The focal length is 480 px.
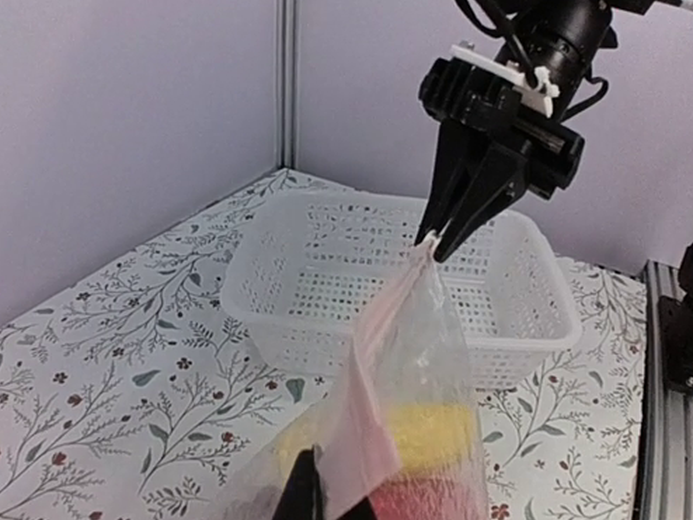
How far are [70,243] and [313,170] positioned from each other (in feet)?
1.734

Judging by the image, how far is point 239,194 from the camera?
2.715ft

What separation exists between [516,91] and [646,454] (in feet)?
1.402

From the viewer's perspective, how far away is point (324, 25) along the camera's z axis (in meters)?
0.803

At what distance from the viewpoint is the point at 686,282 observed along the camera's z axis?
19.43 inches

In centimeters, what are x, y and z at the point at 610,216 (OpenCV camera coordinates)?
(44.8, -6.7, 72.5)

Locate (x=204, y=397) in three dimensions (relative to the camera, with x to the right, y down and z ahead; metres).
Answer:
(-0.141, 0.140, 0.454)

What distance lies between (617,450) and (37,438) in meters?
0.578

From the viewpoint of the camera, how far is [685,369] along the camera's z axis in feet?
1.612

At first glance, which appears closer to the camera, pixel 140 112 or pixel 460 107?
pixel 460 107

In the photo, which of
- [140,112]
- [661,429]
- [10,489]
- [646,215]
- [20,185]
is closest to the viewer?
[10,489]

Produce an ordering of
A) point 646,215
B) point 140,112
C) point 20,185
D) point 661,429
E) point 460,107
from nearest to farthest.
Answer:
point 460,107, point 661,429, point 20,185, point 140,112, point 646,215

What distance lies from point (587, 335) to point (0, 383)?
70.4 cm

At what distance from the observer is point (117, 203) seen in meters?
0.628

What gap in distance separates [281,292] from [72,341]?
264 mm

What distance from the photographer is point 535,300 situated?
1.678ft

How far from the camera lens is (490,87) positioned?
0.187 meters

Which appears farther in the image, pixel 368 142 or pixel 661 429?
pixel 368 142

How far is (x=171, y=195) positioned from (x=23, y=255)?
27.1 centimetres

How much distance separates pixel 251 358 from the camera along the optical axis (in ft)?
1.664

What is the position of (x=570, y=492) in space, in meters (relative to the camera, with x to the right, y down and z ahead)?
(0.208, 0.218, 0.378)

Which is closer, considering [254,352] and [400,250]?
[254,352]

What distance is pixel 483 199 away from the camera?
0.258 m
